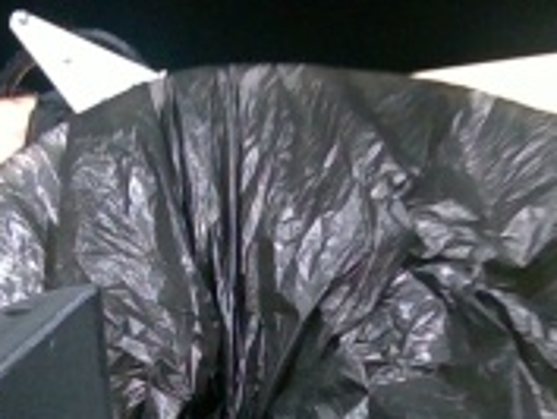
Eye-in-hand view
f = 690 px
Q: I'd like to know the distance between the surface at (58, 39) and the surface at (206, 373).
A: about 0.295 meters
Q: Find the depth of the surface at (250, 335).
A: about 0.170 meters
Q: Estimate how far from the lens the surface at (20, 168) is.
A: about 0.214 meters
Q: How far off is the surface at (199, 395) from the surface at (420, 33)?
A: about 1.200 meters
